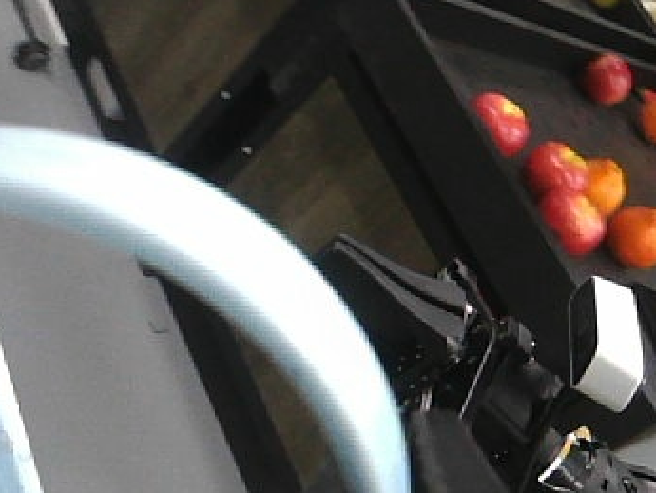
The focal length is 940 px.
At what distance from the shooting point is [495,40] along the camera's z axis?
157.8cm

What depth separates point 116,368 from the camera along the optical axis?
5.048ft

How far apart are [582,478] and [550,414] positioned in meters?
0.04

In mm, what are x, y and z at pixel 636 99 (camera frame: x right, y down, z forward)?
(664, -316, 1989)

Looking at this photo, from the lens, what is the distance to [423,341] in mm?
441

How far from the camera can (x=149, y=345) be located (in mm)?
1614

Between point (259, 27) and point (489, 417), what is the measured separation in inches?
46.13

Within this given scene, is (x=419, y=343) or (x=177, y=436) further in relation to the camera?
(x=177, y=436)

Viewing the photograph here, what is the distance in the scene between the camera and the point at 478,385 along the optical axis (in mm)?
447

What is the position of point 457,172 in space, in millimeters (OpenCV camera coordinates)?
(170, -97, 1225)

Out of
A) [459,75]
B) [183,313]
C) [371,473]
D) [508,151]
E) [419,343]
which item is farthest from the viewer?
[183,313]

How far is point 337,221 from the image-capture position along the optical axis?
4.656 feet

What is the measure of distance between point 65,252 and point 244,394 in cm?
38.5

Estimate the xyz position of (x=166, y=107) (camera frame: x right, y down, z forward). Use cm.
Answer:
(-28.5, -24.5, 168.7)

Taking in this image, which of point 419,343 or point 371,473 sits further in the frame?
point 419,343

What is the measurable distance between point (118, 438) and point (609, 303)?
1.15 metres

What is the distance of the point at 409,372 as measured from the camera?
0.44 metres

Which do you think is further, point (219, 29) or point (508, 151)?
point (219, 29)

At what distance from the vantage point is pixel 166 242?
3.46 inches

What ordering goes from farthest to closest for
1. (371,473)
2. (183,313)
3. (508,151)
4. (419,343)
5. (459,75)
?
1. (183,313)
2. (459,75)
3. (508,151)
4. (419,343)
5. (371,473)

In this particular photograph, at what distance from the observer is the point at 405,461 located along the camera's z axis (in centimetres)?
10.0

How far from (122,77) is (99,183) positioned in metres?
1.74

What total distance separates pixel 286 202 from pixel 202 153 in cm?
23.2
